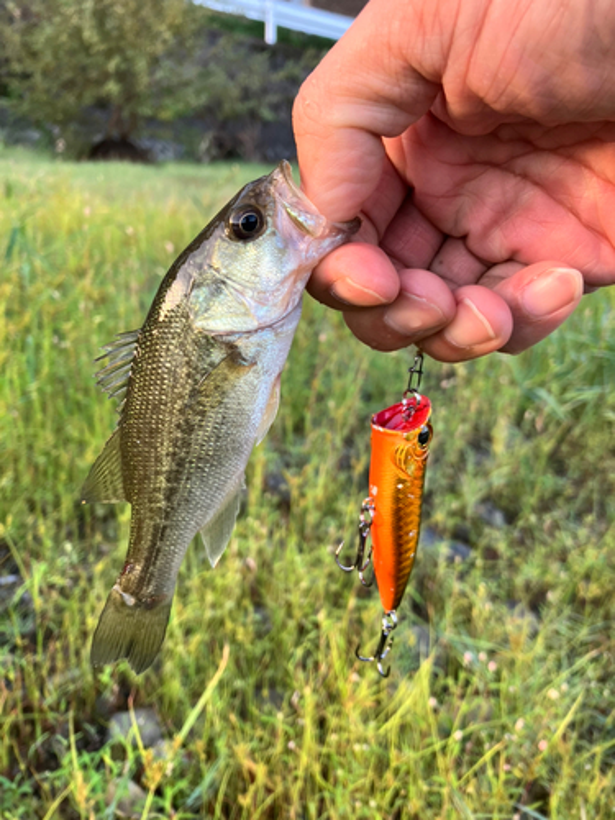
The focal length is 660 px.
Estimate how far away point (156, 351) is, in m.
0.15
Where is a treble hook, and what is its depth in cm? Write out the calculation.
Position in the image: (361, 548)
Endpoints: (361, 583), (368, 499)
Span in the image = sqrt((368 - 361)^2 + (583 - 499)^2) = 84 px
True span: about 2.0 cm
Distance = focal length * true span / span in the image = 660 * 2.0 / 84 = 15.7 cm
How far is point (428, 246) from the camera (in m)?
0.21
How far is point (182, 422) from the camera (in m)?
0.16
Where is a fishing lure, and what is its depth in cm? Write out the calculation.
Position in the image: (392, 504)
Endpoints: (379, 671), (419, 353)
Span in the image = sqrt((419 - 379)^2 + (671 - 353)^2) = 321 px
True span: about 7.3 cm
Distance = focal length * true span / span in the image = 660 * 7.3 / 321 = 15.0 cm
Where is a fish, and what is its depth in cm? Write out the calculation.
Position in the image: (200, 397)
Endpoints: (107, 663), (284, 161)
Span in the image = sqrt((284 - 107)^2 + (663 - 161)^2) = 532 px
True span: about 12.7 cm
Distance = focal length * true span / span in the image = 660 * 12.7 / 532 = 15.8 cm
